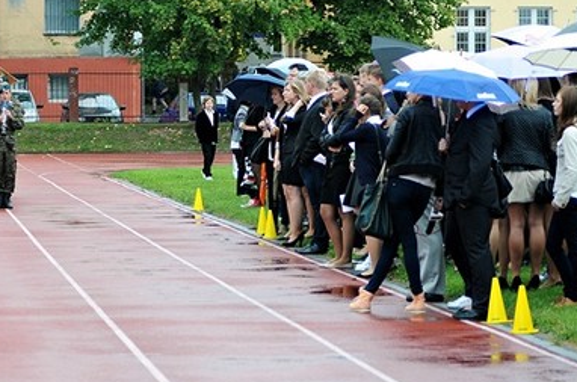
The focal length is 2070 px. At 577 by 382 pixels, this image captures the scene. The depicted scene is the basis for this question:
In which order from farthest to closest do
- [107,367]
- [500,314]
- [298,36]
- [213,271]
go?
[298,36], [213,271], [500,314], [107,367]

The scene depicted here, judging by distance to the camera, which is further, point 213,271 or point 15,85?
point 15,85

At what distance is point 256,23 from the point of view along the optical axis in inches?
2311

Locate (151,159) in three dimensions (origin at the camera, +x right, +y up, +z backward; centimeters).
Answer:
(-353, 82, -5349)

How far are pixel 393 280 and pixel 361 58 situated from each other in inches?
1570

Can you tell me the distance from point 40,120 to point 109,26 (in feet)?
20.5

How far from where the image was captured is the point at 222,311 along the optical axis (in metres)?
17.7

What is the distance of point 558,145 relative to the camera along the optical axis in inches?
695

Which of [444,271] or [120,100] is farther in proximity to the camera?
[120,100]

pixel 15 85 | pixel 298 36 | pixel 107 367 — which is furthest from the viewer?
pixel 15 85

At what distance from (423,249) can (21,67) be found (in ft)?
174

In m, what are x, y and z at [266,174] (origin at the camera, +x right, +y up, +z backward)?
(-0.29, 0.22, -27.36)

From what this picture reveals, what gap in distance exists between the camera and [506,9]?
66898mm

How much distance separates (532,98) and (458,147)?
90.9 inches

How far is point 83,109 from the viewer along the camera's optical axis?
221ft

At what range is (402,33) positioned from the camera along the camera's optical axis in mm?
59544

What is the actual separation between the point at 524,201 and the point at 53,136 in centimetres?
4212

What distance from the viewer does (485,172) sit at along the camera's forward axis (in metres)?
16.9

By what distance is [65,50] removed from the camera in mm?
71068

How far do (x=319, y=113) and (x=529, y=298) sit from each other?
5109mm

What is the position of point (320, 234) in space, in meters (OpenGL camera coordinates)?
(0.37, -0.50, -23.56)

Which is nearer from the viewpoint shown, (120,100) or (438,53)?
(438,53)

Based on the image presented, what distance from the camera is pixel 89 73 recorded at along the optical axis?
228ft
